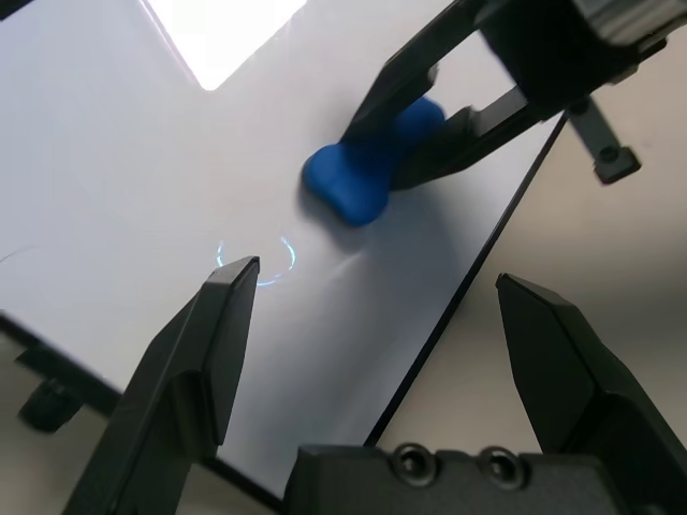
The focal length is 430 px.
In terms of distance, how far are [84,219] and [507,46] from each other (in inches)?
6.87

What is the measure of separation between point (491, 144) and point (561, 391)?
13.0 centimetres

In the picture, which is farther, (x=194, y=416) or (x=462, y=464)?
(x=194, y=416)

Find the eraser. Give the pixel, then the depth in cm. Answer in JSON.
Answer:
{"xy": [361, 180], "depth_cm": 22.2}

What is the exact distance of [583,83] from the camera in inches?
5.95

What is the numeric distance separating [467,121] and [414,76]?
4.1cm

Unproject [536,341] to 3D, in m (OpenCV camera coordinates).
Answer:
(0.047, 0.020, 0.102)

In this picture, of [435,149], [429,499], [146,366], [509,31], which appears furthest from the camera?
[435,149]

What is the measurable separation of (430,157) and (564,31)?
8.7cm

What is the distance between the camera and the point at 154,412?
0.223 feet

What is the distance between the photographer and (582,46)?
0.141 meters

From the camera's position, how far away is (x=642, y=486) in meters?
0.072

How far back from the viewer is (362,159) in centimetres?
22.3

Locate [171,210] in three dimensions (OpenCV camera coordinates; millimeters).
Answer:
(-77, -22, 188)

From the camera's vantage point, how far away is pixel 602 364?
83 millimetres

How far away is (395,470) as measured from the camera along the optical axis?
58 millimetres

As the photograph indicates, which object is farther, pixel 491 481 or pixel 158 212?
pixel 158 212

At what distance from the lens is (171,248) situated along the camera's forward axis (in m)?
0.187
